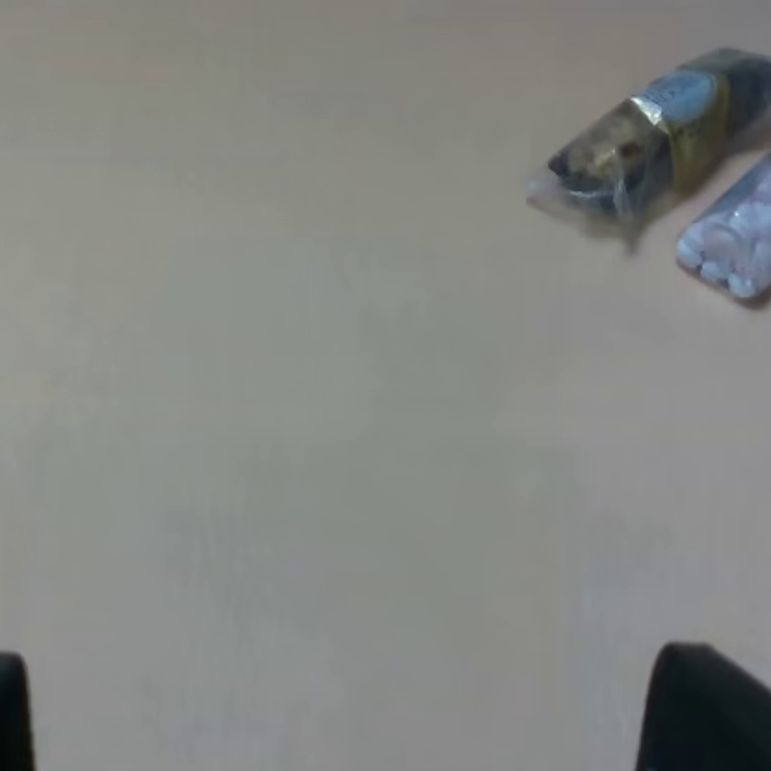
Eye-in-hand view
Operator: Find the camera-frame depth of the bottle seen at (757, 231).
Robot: 49.3 centimeters
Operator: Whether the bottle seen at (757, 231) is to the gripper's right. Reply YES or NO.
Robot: YES
